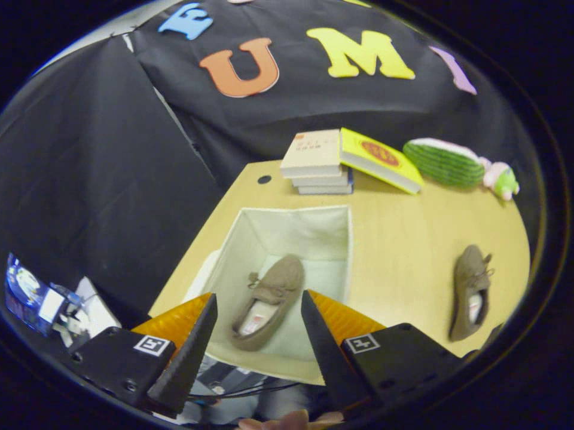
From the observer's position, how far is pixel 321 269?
396 mm

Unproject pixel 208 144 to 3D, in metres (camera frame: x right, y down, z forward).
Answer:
(-0.390, -0.426, 0.891)

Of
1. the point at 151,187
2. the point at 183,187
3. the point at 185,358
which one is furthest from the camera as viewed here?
the point at 183,187

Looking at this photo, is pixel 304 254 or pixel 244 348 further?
pixel 304 254

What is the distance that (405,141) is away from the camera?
2.117ft

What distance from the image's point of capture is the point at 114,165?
0.569 m

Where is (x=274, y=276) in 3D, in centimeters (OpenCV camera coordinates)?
(-2.1, 13.7, 36.5)

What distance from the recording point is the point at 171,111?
740 millimetres

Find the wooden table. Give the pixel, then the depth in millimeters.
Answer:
(406, 239), 394 millimeters

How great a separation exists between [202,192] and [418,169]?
39.51 inches

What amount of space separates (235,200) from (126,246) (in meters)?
0.577

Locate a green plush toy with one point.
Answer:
[457, 164]

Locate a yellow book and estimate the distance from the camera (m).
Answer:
(379,158), 0.480 m

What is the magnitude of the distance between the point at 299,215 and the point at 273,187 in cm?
40.3

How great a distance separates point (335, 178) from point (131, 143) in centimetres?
85.6

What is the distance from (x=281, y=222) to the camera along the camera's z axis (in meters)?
0.332

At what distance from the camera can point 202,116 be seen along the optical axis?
765 mm

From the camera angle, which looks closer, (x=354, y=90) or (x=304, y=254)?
(x=304, y=254)

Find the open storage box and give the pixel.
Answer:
(341, 239)

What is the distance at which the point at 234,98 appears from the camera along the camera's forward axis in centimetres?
67.7

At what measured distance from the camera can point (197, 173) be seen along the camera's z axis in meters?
0.942
